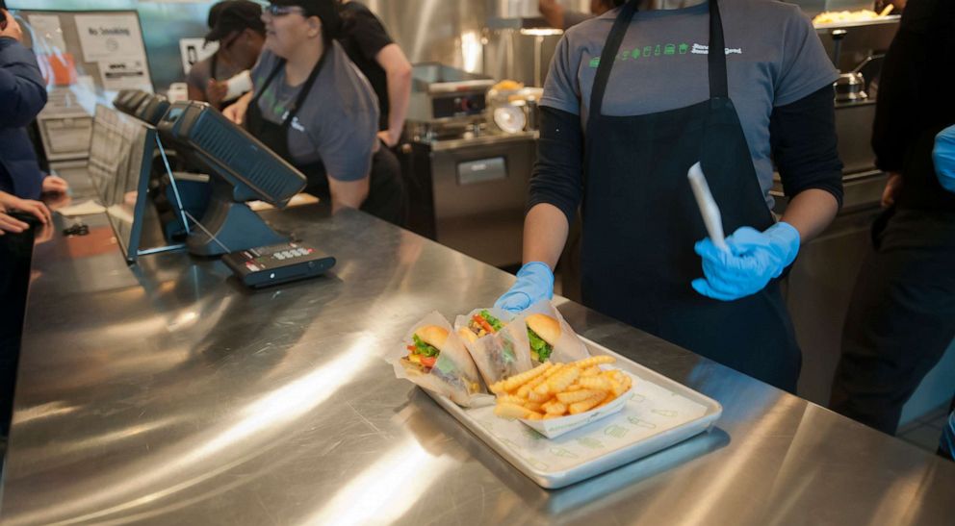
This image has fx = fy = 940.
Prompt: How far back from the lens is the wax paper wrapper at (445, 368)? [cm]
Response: 116.4 centimeters

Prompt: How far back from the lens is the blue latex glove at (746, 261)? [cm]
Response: 142.4 centimeters

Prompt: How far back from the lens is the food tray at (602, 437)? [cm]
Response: 107.1 centimeters

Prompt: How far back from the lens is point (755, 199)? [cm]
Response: 155.9 centimeters

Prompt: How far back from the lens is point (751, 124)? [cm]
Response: 152.3 centimeters

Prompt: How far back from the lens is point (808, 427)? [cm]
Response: 110.6 centimeters

